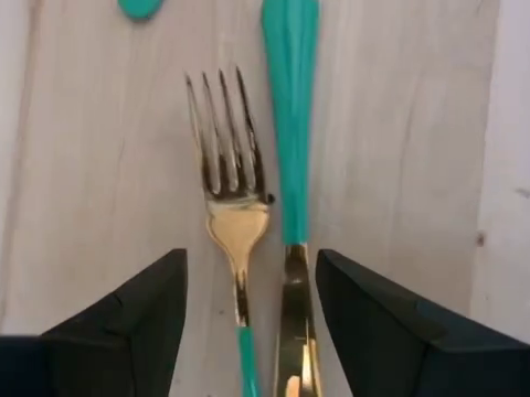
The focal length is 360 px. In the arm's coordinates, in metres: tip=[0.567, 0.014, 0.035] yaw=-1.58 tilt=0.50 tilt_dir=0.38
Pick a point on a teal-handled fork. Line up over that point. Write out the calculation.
Teal-handled fork: at (236, 197)
Going straight down, the gripper lands at: (262, 256)
Error right in the picture: about -0.009 m
Error up in the picture: about 0.022 m
Picture right, in the arm's axes = (cos(yaw), sin(yaw)) = (cos(-1.58), sin(-1.58)) = (-0.009, -1.000)
Picture up, in the arm's axes = (-sin(yaw), cos(yaw)) = (1.000, -0.009)
Move = error right * picture right + error up * picture up = -0.009 * (-0.009, -1.000) + 0.022 * (1.000, -0.009) = (0.022, 0.009) m
New position = tip + move = (0.567, 0.014) + (0.022, 0.009) = (0.589, 0.023) m
Length of the move = sqrt(0.022^2 + 0.009^2) = 0.024 m
Lined up already (within 0.02 m)? 0.024 >= 0.02, so no
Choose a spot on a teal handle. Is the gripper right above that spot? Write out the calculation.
Teal handle: at (286, 64)
Going straight down, the gripper lands at: (262, 256)
Error right in the picture: about 0.010 m
Error up in the picture: about 0.072 m
Picture right, in the arm's axes = (cos(yaw), sin(yaw)) = (cos(-1.58), sin(-1.58)) = (-0.009, -1.000)
Picture up, in the arm's axes = (-sin(yaw), cos(yaw)) = (1.000, -0.009)
Move = error right * picture right + error up * picture up = 0.010 * (-0.009, -1.000) + 0.072 * (1.000, -0.009) = (0.072, -0.011) m
New position = tip + move = (0.567, 0.014) + (0.072, -0.011) = (0.639, 0.003) m
Length of the move = sqrt(0.072^2 + (-0.011)^2) = 0.073 m
Lined up (within 0.02 m)? 0.073 >= 0.02, so no
